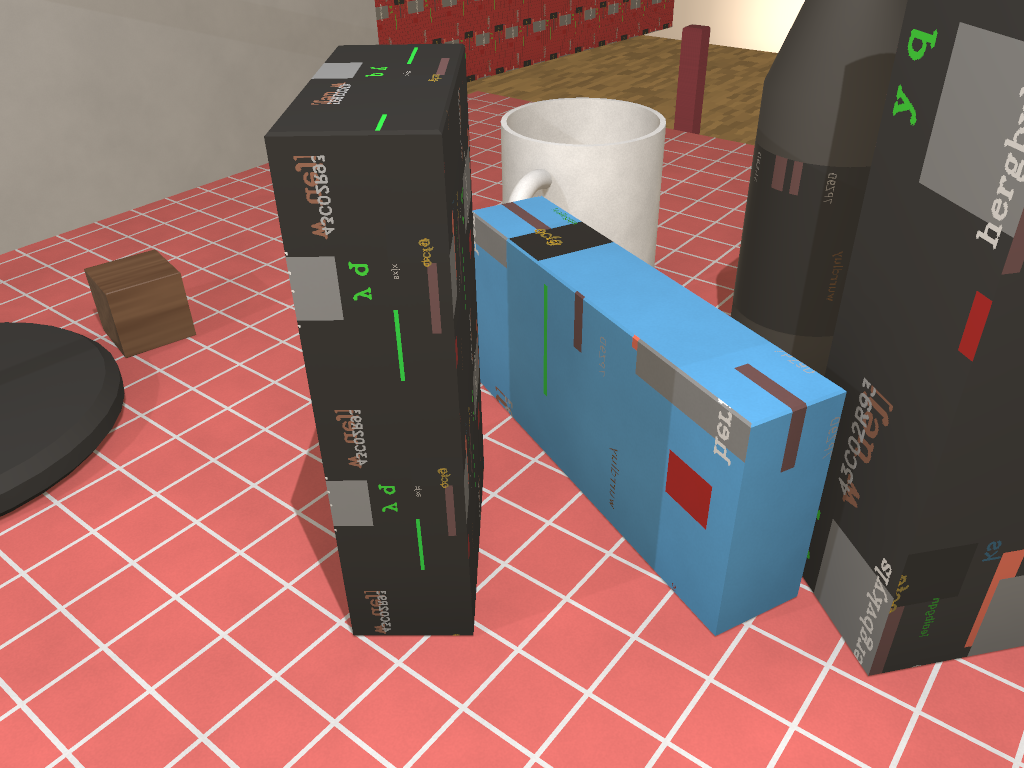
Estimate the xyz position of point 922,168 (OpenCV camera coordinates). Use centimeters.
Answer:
(10.3, -5.4, 21.4)

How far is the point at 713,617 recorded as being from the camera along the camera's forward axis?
0.922ft

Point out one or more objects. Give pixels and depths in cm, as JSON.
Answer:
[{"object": "cube", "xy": [141, 302], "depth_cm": 43.1}]

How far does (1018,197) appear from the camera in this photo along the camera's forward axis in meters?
0.18

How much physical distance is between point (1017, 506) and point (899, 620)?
48mm

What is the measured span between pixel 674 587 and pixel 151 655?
17.8cm

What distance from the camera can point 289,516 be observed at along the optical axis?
337mm

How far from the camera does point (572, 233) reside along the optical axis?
1.135ft

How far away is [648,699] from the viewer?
26.4 centimetres

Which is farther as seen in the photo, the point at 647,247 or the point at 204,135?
the point at 204,135

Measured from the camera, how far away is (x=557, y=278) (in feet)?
1.03

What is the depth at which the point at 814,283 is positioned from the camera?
354 millimetres

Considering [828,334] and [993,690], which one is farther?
[828,334]

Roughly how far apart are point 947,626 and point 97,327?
428 millimetres

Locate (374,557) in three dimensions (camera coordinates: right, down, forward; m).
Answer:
(-0.043, 0.054, 0.266)

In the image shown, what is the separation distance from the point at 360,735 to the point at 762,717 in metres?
0.12

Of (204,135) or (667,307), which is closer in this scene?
(667,307)

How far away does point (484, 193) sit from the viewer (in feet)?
2.05
